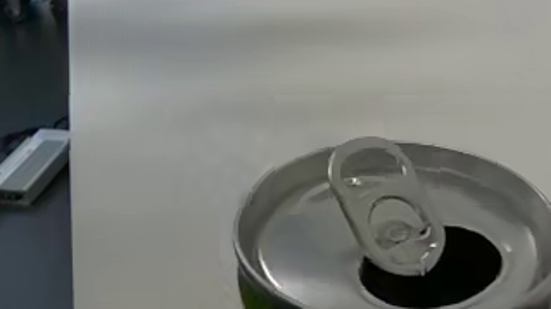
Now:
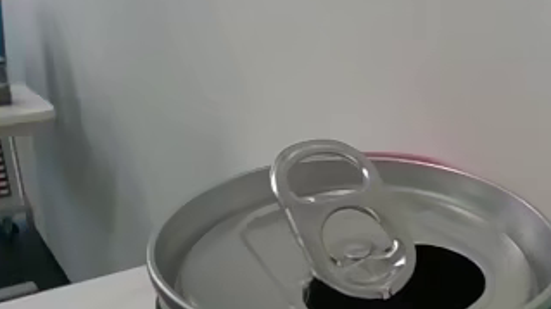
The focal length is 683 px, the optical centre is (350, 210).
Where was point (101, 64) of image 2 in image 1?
out of view
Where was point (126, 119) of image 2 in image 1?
out of view
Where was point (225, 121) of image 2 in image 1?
out of view
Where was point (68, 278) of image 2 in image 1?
hidden
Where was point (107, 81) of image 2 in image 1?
out of view
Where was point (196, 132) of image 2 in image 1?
out of view
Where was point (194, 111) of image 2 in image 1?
out of view
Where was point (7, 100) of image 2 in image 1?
out of view
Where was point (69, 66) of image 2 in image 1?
out of view
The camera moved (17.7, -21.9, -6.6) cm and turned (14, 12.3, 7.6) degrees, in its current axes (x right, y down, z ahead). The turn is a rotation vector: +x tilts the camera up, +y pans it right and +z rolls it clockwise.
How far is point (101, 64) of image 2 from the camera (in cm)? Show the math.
Same point in image 1: out of view, so can't triangulate
Depth ≈ 161.5 cm
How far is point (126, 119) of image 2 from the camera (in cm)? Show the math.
Same point in image 1: out of view, so can't triangulate
Depth ≈ 151.7 cm
